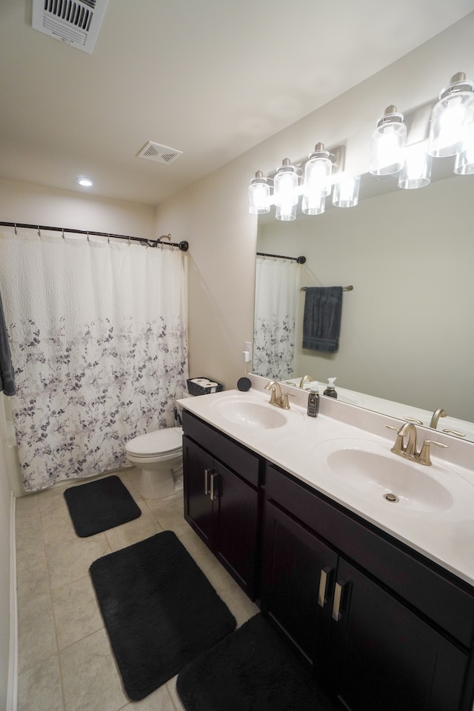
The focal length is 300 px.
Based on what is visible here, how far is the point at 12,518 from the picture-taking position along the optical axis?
1.97 meters

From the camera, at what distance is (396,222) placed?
50.0 inches

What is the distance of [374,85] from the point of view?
126 cm

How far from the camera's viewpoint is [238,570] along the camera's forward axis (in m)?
1.45

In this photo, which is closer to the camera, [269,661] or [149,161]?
[269,661]

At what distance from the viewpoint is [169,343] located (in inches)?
106

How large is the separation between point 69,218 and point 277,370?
2.49 meters

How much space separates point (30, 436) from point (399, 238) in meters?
2.64

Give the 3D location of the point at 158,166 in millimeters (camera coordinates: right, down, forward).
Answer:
(-579, -1390, 2184)

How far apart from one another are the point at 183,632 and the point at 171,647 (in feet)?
0.24

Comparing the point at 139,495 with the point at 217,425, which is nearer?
the point at 217,425

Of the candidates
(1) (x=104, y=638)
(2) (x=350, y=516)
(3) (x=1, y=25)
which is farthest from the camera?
(1) (x=104, y=638)

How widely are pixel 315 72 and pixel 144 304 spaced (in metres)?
1.88

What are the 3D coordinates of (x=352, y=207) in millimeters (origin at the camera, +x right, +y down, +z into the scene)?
(557, -710, 1428)

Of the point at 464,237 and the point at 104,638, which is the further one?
the point at 104,638

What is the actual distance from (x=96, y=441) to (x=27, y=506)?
607mm

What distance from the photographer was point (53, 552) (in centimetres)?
177

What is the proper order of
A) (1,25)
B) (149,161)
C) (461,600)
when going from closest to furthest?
(461,600), (1,25), (149,161)

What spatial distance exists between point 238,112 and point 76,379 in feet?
6.80

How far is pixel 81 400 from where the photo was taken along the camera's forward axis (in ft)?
7.73

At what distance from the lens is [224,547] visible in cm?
154

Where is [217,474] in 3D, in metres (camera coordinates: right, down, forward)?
(-0.10, 0.60, 1.49)

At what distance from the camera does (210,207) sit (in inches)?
90.3
